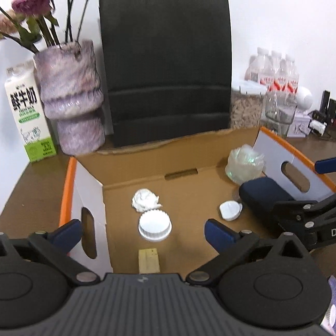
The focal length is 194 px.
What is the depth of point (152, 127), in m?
0.394
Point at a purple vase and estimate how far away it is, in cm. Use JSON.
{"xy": [72, 98], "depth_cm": 33.0}
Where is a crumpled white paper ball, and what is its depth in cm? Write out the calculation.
Position in the image: (146, 200)
Edges: (131, 203), (158, 196)
Size in pixels = sqrt((158 - 131)^2 + (203 - 196)^2) = 28 px
True size ≈ 3.8 cm
Distance from the camera = focal length * true size / size in pixels = 194 * 3.8 / 28 = 26.3 cm
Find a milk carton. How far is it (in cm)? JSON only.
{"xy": [29, 111], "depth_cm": 35.4}
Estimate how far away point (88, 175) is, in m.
0.278
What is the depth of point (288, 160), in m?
0.248
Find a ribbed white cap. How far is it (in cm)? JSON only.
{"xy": [155, 225], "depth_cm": 22.6}
